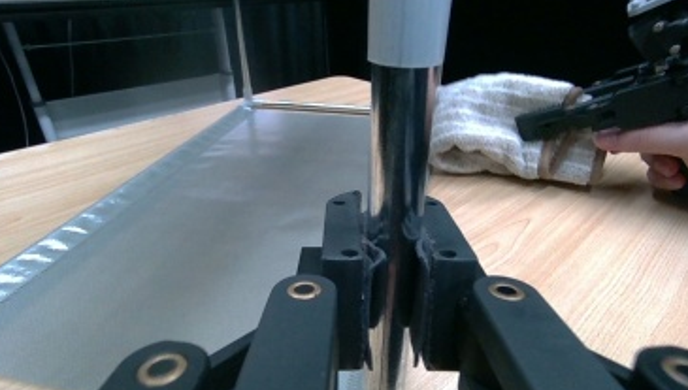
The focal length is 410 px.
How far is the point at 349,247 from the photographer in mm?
83

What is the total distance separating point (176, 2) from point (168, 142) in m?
1.03

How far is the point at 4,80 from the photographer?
4.708 feet

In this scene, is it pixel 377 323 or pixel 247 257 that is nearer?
pixel 377 323

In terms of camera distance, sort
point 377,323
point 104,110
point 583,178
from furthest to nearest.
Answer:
1. point 104,110
2. point 583,178
3. point 377,323

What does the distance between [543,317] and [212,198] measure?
0.33 m

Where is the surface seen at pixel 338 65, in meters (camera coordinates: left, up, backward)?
(0.021, 0.486, -1.542)

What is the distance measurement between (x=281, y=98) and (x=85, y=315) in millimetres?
449

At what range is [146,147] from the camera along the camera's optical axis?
463mm

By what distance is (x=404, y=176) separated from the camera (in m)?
0.08

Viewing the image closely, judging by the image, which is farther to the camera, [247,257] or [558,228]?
[558,228]

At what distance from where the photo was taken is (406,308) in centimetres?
9.2

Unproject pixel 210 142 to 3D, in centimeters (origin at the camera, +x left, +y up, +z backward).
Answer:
(15.5, 6.1, -47.5)

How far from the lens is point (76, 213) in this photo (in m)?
0.34

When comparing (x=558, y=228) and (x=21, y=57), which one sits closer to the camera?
(x=558, y=228)

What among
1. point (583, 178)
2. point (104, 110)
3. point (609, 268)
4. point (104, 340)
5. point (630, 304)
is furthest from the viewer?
point (104, 110)

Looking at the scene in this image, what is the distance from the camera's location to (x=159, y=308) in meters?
0.24

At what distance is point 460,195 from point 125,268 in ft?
0.89

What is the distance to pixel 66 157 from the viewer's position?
44.3 centimetres

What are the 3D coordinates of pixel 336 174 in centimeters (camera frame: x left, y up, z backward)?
(0.7, 2.0, -40.3)

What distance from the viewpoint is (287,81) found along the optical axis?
7.837 ft

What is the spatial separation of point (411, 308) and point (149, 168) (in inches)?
15.35

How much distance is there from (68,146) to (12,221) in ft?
0.56
